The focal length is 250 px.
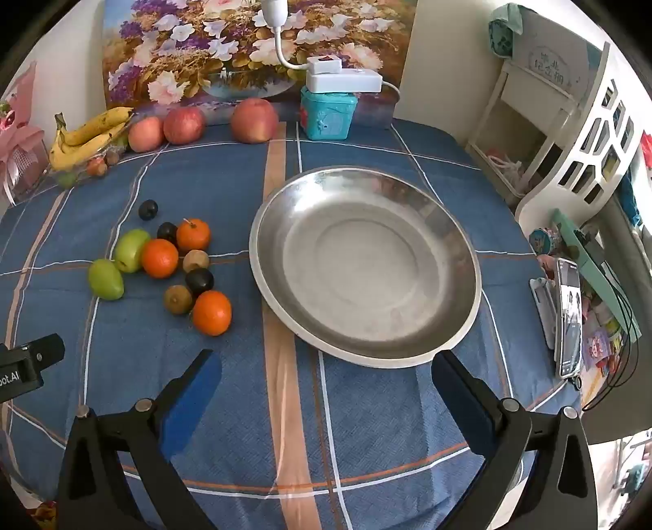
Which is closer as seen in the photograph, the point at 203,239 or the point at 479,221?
the point at 203,239

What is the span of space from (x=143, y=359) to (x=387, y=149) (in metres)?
0.439

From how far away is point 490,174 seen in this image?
1.441 feet

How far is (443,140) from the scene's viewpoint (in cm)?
45.0

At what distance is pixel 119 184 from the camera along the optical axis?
259 mm

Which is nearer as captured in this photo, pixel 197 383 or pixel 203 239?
pixel 197 383

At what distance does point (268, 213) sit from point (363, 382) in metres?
0.171

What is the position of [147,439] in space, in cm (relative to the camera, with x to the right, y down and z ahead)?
(-4.9, 4.4, 4.5)

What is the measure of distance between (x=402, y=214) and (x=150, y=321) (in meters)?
0.292

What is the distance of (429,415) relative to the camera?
175 millimetres

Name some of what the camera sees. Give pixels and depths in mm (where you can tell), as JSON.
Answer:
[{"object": "phone", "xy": [568, 318]}, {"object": "empty steel plate", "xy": [366, 261], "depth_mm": 248}, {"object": "teal tin", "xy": [328, 111], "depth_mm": 311}]

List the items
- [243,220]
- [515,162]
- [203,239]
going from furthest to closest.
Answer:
1. [515,162]
2. [243,220]
3. [203,239]

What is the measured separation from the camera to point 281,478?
0.138m

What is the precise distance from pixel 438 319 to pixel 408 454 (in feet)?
0.415

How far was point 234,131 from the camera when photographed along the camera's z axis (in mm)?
309

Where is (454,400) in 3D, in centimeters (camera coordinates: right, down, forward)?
(4.8, 4.4, 7.6)

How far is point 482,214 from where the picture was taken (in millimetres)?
324

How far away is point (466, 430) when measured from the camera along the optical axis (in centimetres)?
6.5
